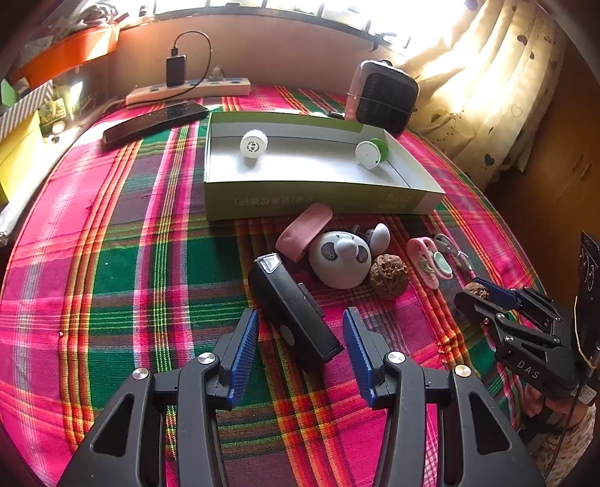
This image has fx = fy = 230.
Input: How much distance separates the camera from the panda toy @ [343, 258] in inches? Format: JSON
Output: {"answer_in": 5.9}
Input: Estimate the distance between the camera and the white cap @ [254, 144]. Measure in inches. Format: JSON
Output: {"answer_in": 8.3}
Input: How much further from the lens than the dark remote @ [155, 120] is the power strip @ [187, 91] in inches? Format: JSON
Output: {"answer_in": 3.2}
Input: Pick the nearer of the small heater @ [386, 97] and the green-and-white box @ [322, 198]. Format: JSON
Output: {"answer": "green-and-white box"}
Input: For my depth test, please say which of the pink case @ [303, 232] and the green spool @ [371, 152] is the farther object. Format: JSON
Output: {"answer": "green spool"}
Input: Which object lies further away from the lens, point [191, 425] or point [165, 266]? Format: JSON
Output: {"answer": "point [165, 266]"}
Input: Quick sanity check: point [479, 287] more than 4.9 inches out from the camera? Format: JSON
Output: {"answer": true}
Input: Of point [390, 300] and point [405, 173], which sits deeper in the scene? Format: JSON
Output: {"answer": "point [405, 173]"}
